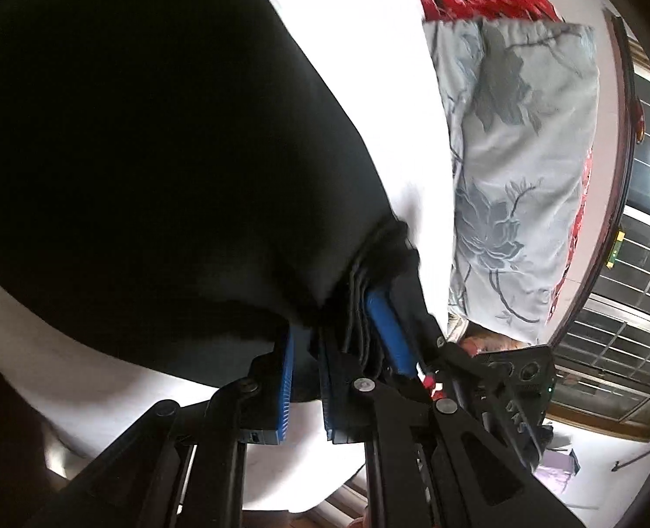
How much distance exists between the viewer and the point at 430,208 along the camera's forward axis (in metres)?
0.30

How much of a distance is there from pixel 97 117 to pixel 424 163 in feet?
0.93

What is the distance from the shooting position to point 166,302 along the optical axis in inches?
3.73

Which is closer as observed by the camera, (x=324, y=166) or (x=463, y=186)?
(x=324, y=166)

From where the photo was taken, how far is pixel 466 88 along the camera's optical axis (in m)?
0.30

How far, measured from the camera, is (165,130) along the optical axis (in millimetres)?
76

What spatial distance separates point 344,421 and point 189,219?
90mm

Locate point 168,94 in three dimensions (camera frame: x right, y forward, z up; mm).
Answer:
(-55, 71, 62)

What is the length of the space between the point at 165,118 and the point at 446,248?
43.0cm

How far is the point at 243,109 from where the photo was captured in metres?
0.10

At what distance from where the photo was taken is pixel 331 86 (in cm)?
13.9

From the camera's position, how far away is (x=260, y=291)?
12.6 cm

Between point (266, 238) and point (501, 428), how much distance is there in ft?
0.60

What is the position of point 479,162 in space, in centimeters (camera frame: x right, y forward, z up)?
(26.2, 37.4, 16.8)

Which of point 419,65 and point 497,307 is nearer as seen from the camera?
point 419,65

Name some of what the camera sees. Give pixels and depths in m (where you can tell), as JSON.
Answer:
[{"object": "white bed", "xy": [404, 130], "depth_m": 0.218}, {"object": "barred window", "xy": [613, 318]}]

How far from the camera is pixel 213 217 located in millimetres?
102

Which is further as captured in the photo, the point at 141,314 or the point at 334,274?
the point at 334,274
